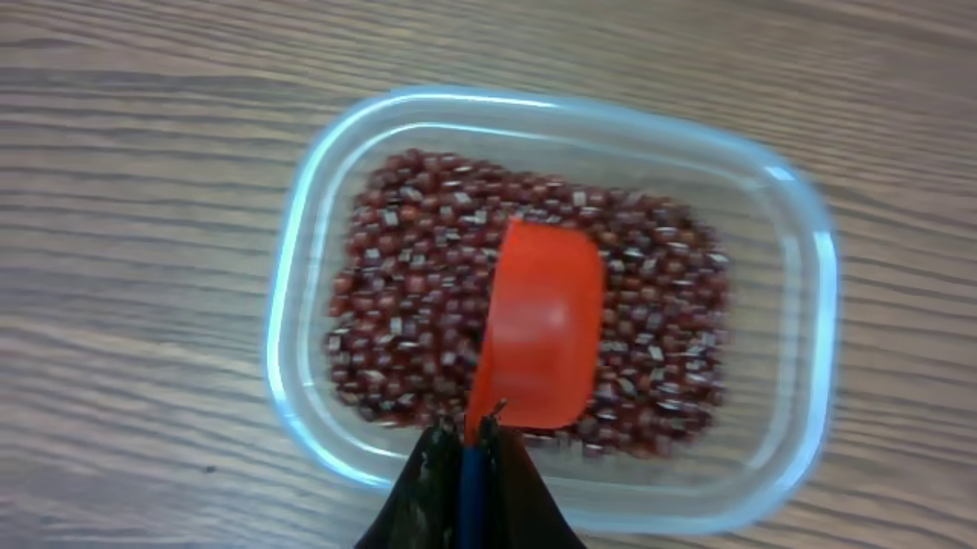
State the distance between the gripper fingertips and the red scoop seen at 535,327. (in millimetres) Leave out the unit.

42

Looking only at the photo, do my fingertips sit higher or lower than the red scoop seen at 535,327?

lower

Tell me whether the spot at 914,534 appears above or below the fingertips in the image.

below

